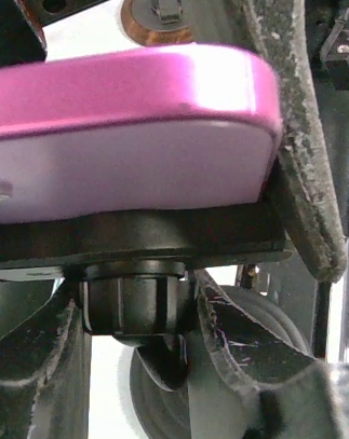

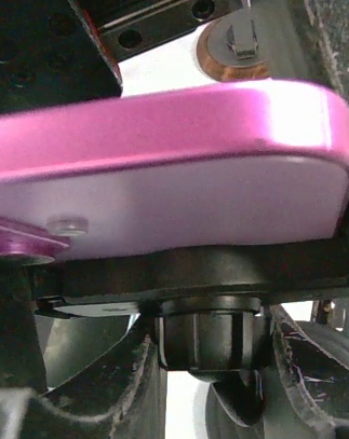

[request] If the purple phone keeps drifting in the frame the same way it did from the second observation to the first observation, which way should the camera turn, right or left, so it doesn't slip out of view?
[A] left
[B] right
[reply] A
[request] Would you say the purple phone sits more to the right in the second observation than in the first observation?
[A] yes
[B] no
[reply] A
